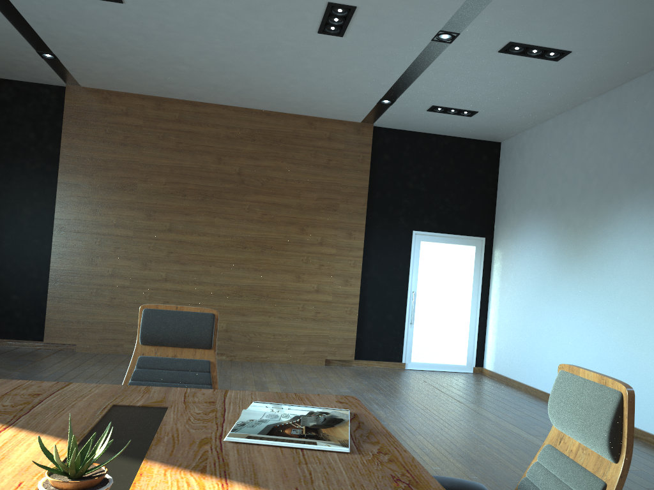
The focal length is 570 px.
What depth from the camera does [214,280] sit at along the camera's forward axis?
824 cm

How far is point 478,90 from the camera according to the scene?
6777 millimetres

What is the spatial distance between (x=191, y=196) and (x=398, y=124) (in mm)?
3261

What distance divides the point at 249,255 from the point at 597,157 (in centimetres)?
475

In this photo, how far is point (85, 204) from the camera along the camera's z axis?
7.95m

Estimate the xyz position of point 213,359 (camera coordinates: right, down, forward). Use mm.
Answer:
(-576, 449, 2874)

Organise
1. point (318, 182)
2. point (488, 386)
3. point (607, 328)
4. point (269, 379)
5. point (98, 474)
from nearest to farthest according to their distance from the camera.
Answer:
point (98, 474) → point (607, 328) → point (269, 379) → point (488, 386) → point (318, 182)

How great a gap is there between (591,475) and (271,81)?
6447 mm

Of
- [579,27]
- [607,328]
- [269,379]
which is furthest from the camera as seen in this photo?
[269,379]

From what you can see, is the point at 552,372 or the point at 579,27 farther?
the point at 552,372

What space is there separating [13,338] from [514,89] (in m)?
7.37

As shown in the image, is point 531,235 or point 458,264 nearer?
point 531,235

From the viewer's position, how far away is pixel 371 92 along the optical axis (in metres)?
7.16

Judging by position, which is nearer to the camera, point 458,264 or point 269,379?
point 269,379

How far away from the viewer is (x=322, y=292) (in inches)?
334

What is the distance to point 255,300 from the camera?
834 centimetres

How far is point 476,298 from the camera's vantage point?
9.00 metres

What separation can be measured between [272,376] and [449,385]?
242cm

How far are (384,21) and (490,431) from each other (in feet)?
13.0

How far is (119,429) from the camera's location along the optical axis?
179cm

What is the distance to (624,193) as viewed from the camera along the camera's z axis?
6.06 metres

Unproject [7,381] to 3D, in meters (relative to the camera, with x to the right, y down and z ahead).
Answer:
(-1.30, 0.45, 2.31)

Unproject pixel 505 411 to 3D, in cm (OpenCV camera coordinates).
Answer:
(198, 157, 629)
